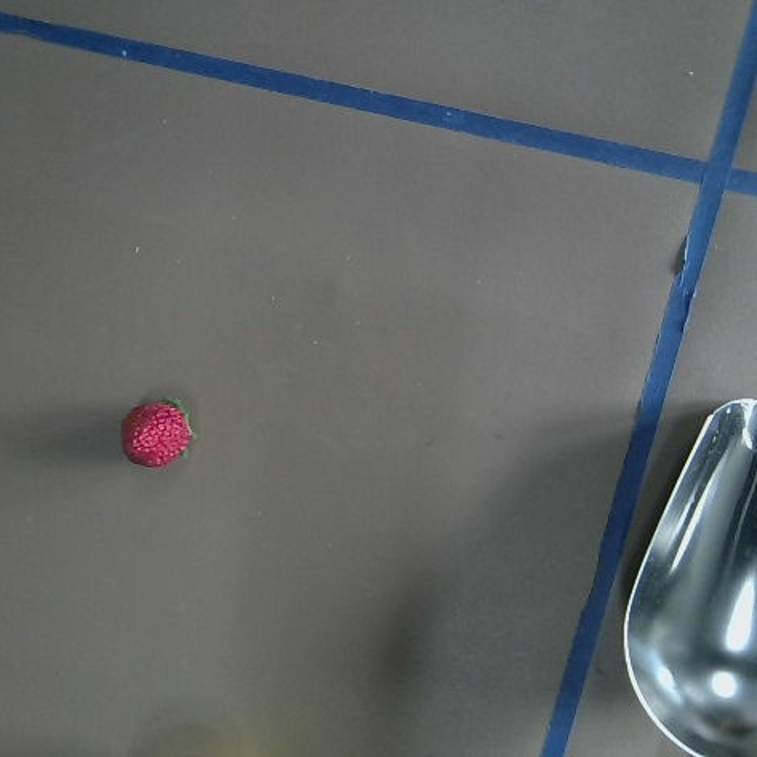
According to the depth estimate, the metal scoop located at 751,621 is 12 in from the camera.
